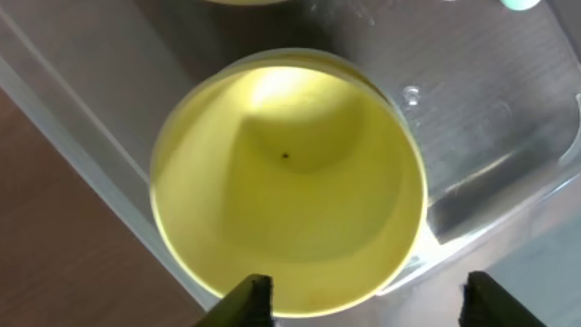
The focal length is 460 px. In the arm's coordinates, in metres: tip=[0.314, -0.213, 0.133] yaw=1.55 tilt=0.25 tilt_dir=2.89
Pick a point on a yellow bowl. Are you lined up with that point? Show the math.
Yellow bowl: at (289, 180)
Going straight down, the gripper lands at: (339, 160)
Error right in the image ≈ -0.022 m
Error up in the image ≈ -0.008 m
Image right, in the arm's axes = (cos(yaw), sin(yaw)) = (cos(1.55), sin(1.55)) = (0.021, 1.000)
Image up, in the arm's axes = (-sin(yaw), cos(yaw)) = (-1.000, 0.021)
Move = error right * image right + error up * image up = -0.022 * (0.021, 1.000) + (-0.008) * (-1.000, 0.021) = (0.008, -0.022) m
Goal = tip + move = (0.314, -0.213) + (0.008, -0.022) = (0.322, -0.235) m
Distance to move = sqrt(0.008^2 + (-0.022)^2) = 0.023 m
Lined up (within 0.02 m)? 0.023 >= 0.02, so no
